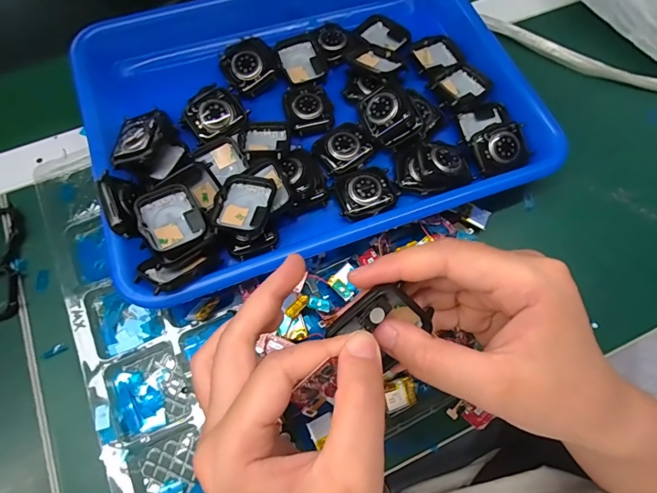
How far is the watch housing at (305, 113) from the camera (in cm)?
31.2
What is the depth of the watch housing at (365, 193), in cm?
28.7
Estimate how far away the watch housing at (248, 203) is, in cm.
26.2
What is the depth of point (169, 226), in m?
0.248
